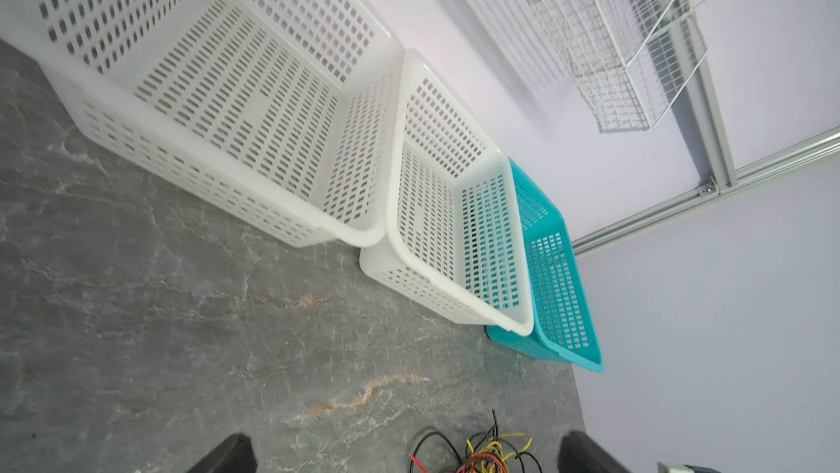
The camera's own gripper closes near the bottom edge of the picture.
Report the back-edge white basket at x=244, y=95's offset above or below the gripper's aim line in the gripper frame. I need it in centimeters.
Up by 9.7 centimetres.
How far should the end effector advance along its axis to be level with the back-edge white basket at x=244, y=95 (centimeters)?
33.6 centimetres.
In order to align with the back-edge white basket at x=244, y=95, should the arm translate left or right?
Left.
